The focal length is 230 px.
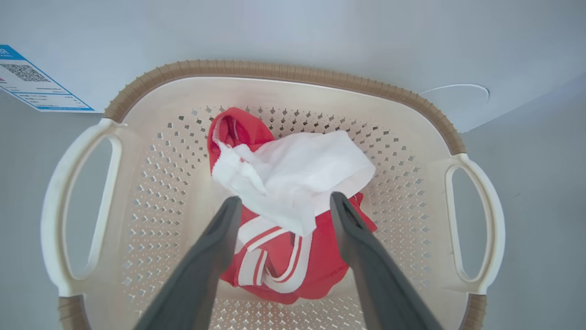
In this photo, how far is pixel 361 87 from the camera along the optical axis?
0.195 meters

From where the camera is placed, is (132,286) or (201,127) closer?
(132,286)

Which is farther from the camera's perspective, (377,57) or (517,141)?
(517,141)

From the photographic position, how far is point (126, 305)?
155 millimetres

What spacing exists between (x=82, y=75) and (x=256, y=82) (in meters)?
0.160

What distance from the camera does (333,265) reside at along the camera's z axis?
19.8cm

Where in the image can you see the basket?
[284, 71]

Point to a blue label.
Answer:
(36, 86)

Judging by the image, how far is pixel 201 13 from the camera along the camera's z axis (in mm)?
140

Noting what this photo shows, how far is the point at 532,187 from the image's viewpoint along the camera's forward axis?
1.154ft

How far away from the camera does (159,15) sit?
14.0 cm

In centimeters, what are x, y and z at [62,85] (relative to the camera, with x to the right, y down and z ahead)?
(-22.0, -7.1, 20.3)

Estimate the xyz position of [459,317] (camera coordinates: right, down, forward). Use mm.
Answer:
(121, 115, 154)

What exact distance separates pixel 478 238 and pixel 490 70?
235 millimetres

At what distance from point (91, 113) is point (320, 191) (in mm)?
315

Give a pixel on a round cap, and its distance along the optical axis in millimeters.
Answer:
[453,94], 247 millimeters

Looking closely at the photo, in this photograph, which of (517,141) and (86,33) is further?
(517,141)

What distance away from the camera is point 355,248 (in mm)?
72

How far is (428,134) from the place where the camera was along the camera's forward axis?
0.649 ft

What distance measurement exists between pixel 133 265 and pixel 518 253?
1.596ft
